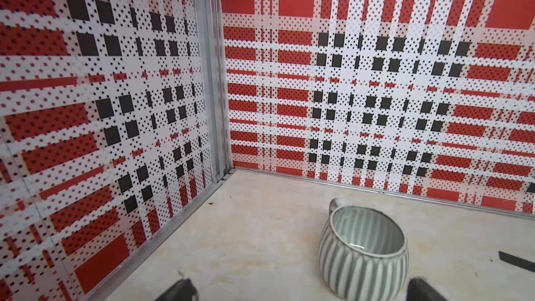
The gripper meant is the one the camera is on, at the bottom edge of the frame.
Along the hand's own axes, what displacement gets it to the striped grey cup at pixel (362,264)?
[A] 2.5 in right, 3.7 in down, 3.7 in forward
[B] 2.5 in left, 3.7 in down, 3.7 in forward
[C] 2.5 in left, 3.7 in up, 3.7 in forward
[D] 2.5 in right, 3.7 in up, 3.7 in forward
[A]
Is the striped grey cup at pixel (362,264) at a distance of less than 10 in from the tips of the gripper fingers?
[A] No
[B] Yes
[B]
